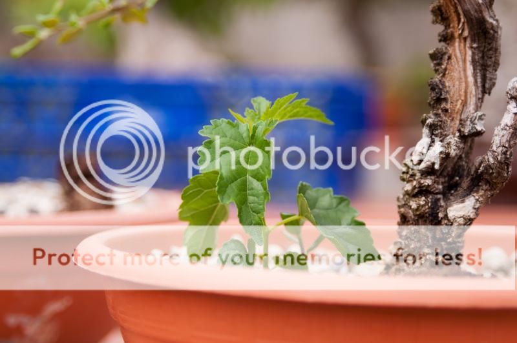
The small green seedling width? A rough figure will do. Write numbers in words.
eight centimetres

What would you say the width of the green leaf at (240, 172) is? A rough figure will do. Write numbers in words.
three centimetres

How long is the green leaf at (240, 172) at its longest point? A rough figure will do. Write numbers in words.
five centimetres

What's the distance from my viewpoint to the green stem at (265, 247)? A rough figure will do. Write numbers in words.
forty centimetres

